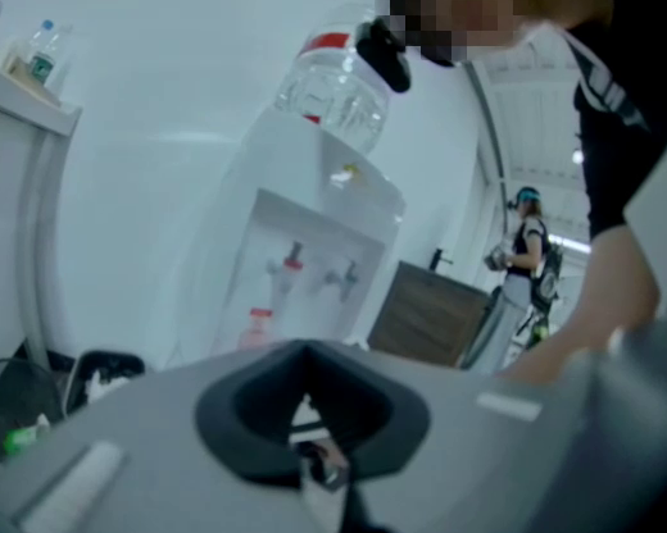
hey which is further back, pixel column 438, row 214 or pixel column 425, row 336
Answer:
Pixel column 438, row 214 is more distant.
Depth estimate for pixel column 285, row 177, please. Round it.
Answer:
The depth is 21 cm.
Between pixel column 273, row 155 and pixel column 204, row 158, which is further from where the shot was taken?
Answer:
I think pixel column 204, row 158.
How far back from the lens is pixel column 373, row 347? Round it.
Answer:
Estimated at 112 cm.
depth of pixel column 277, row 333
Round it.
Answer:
Pixel column 277, row 333 sits about 30 cm away.
